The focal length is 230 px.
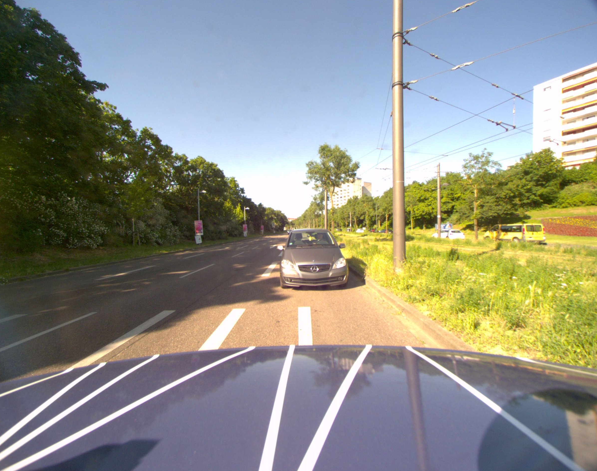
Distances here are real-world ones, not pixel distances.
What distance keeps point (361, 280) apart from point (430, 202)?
1925 inches

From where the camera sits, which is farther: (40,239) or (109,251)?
(109,251)

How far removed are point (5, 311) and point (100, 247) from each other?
42.3 feet

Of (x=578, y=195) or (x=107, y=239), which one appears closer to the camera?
(x=107, y=239)

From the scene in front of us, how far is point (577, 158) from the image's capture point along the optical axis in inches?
2318

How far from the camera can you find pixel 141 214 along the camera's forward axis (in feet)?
59.1

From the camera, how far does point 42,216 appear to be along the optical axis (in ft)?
42.4

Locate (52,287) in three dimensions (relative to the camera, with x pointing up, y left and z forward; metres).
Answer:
(-1.78, 8.42, 7.50)

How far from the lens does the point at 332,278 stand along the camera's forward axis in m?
5.57

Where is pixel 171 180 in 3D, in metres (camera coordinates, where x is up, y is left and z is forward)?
(7.75, 17.81, 31.01)

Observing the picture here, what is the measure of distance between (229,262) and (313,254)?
755 centimetres

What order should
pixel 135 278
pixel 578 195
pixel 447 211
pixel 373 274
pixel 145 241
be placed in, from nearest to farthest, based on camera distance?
pixel 373 274, pixel 135 278, pixel 145 241, pixel 578 195, pixel 447 211

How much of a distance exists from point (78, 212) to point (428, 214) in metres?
52.7

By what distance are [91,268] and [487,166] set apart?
27.0 meters

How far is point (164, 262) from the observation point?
1297cm

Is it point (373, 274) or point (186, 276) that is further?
point (186, 276)

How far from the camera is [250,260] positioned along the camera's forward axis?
12780 millimetres

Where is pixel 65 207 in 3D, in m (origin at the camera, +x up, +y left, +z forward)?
(1.95, 16.43, 15.45)

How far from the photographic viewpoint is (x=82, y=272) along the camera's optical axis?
10.4 meters

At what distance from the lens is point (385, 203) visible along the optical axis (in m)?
37.6

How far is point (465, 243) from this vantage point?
1717 centimetres

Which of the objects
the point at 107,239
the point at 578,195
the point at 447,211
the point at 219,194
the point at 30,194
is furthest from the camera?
the point at 447,211

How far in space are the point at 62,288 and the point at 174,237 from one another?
18.7 m
